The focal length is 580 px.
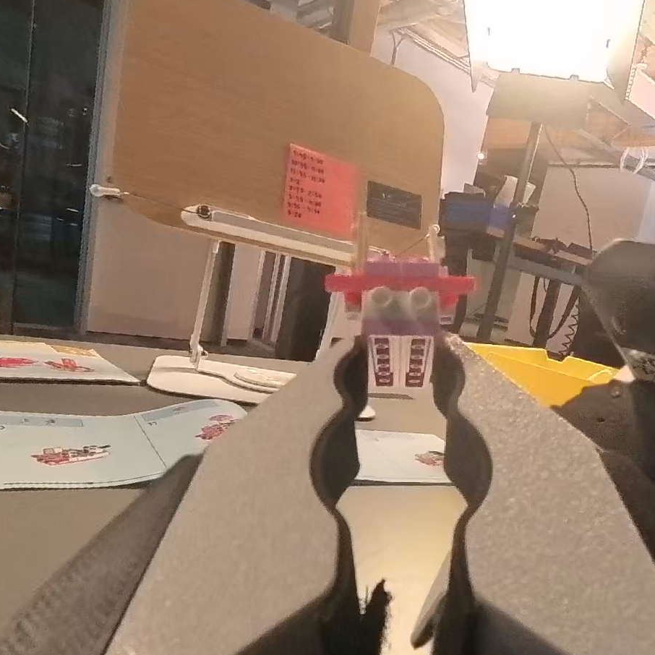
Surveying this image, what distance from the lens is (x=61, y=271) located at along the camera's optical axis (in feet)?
13.75

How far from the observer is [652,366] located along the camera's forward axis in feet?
0.80

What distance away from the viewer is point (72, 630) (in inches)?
2.69

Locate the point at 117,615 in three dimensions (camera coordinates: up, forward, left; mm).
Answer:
(-35, 69, 24)

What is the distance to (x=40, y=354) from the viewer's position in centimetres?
59.1

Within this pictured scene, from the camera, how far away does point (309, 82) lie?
648 mm

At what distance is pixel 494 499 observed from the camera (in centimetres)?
8.1

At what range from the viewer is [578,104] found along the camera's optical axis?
1000 mm

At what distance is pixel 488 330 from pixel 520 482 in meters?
1.06

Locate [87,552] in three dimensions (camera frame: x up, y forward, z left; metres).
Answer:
(-0.031, 0.080, 0.031)

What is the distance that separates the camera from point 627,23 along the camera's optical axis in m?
0.83

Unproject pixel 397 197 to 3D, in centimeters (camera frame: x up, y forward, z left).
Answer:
(14.0, 67.9, -8.7)

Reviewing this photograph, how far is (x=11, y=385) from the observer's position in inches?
19.71
